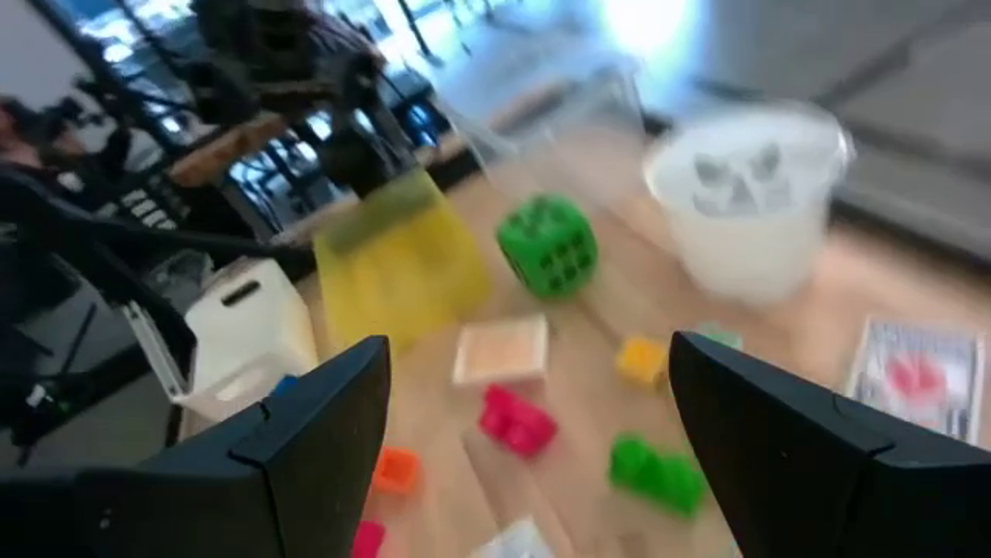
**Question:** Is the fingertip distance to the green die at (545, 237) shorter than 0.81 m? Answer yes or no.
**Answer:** yes

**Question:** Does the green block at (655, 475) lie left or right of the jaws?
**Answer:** right

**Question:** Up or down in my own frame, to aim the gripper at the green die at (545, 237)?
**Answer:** down

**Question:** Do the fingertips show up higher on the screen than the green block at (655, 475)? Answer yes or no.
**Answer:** yes

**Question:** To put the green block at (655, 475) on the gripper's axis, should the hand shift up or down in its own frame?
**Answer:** down

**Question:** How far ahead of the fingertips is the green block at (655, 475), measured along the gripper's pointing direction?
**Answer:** about 17.6 cm

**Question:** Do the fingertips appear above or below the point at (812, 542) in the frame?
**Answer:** above

